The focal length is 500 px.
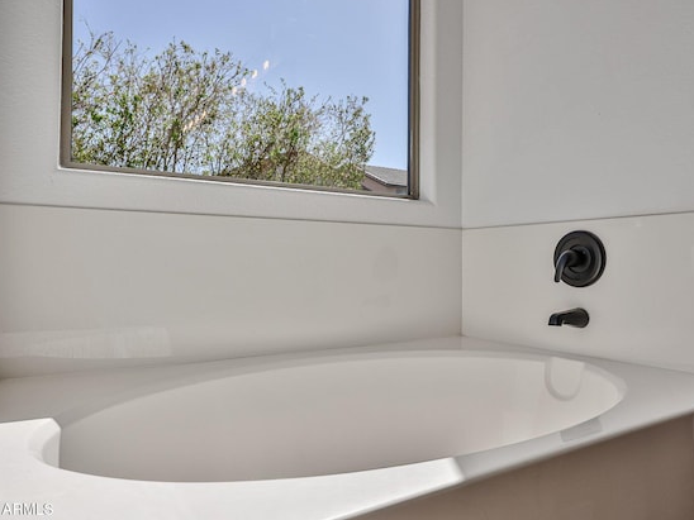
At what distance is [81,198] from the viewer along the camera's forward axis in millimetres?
1067

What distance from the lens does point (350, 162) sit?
1.53 m

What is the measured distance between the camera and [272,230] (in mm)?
1270

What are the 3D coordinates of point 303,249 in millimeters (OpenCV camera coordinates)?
(-113, -26, 1311)

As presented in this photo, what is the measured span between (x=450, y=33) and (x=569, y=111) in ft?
1.70

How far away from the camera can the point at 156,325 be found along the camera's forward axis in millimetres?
1133

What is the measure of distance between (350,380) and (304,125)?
0.73m

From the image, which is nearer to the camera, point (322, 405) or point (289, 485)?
point (289, 485)

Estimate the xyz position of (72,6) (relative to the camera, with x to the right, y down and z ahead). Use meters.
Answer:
(-0.61, -0.56, 1.14)

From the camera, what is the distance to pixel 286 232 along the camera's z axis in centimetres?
129

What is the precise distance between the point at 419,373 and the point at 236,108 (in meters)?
0.84

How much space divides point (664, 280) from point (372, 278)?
71cm

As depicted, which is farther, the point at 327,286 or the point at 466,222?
the point at 466,222

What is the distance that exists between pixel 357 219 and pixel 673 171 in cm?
76

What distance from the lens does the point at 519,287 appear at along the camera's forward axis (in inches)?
55.4

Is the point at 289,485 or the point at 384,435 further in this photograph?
the point at 384,435

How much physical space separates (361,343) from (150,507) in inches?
39.3

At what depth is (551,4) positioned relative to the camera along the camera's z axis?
1.33m

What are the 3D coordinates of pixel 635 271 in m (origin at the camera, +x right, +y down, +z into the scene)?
(0.66, 0.03, 1.13)

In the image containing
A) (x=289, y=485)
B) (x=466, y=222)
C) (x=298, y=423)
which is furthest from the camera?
(x=466, y=222)

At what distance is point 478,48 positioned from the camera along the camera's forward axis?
156cm

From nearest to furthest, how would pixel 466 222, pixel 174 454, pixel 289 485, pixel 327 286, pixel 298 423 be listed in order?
pixel 289 485, pixel 174 454, pixel 298 423, pixel 327 286, pixel 466 222

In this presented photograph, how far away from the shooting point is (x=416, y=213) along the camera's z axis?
1.50 m
